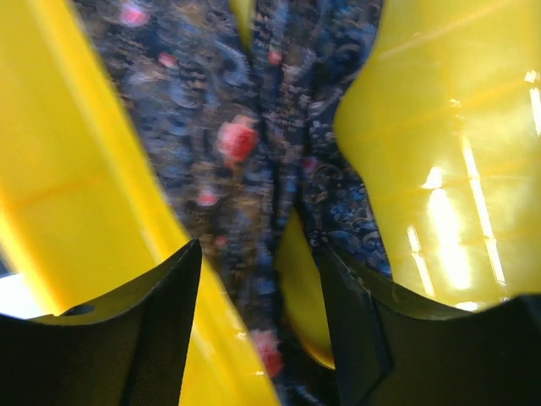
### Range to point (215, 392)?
About 19.3 cm from the camera.

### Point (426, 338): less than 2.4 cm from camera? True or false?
false

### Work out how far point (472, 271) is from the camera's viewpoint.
The depth is 13.4 cm.

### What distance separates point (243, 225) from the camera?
The camera is 13.7 cm from point (243, 225).

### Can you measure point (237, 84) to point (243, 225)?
Somewhere around 5.5 cm.

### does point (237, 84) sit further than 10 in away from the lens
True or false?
false

